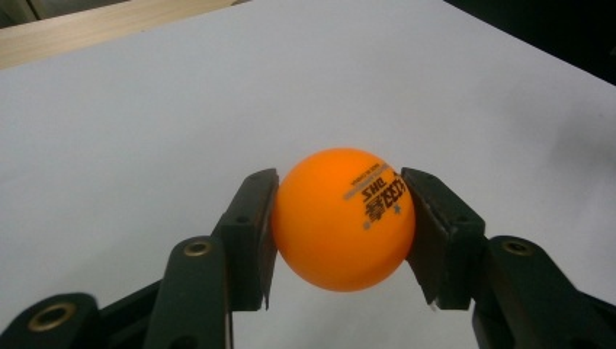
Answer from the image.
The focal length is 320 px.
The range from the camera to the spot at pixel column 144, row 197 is 212mm.
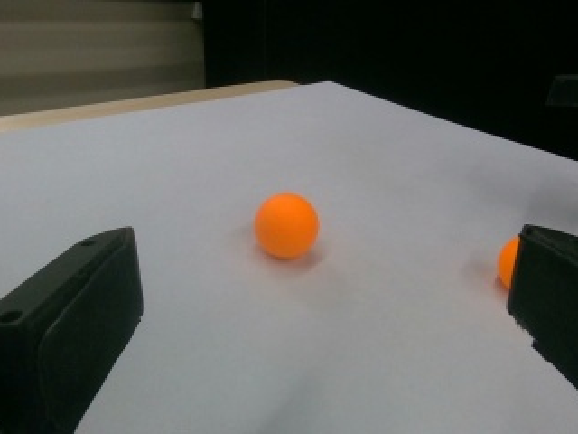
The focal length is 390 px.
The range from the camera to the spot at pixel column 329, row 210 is 305mm.
